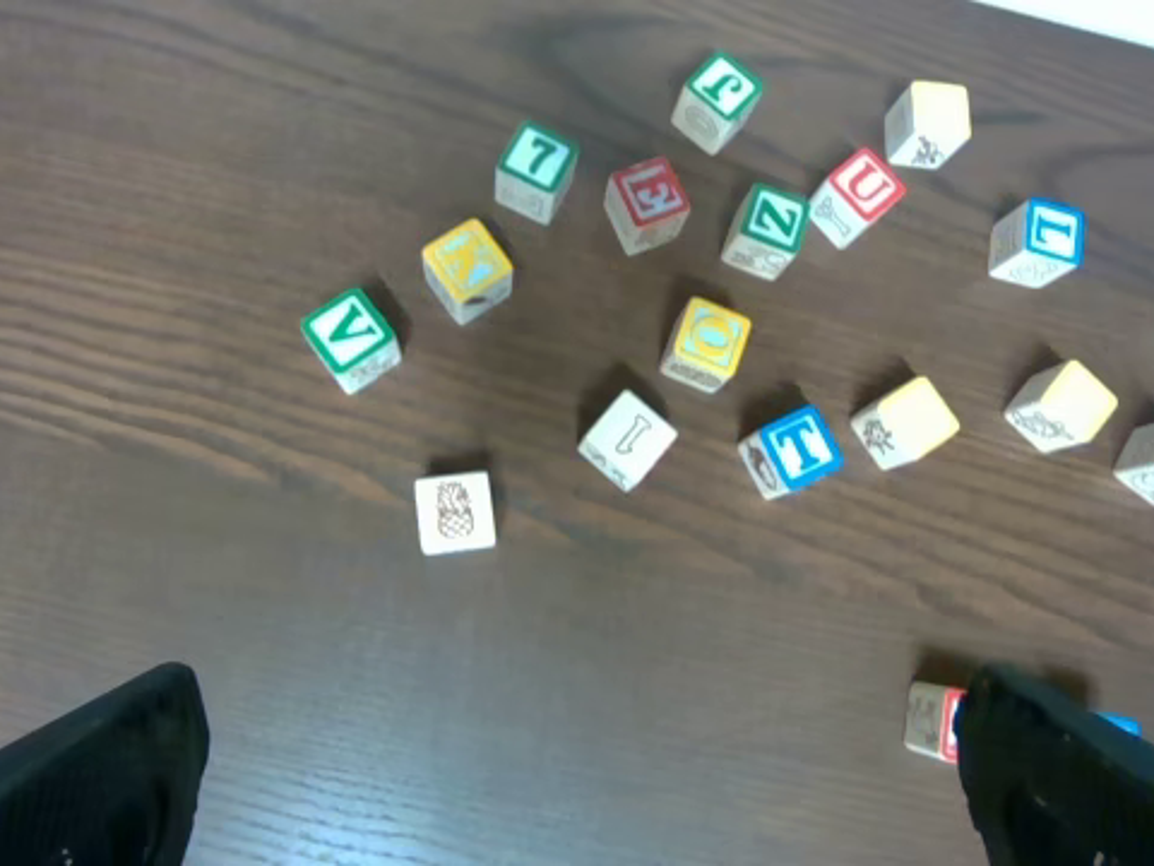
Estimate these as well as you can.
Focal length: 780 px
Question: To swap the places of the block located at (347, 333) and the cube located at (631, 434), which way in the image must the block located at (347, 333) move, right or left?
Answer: right

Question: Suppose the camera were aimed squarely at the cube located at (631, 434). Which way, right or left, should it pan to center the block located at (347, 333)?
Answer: left

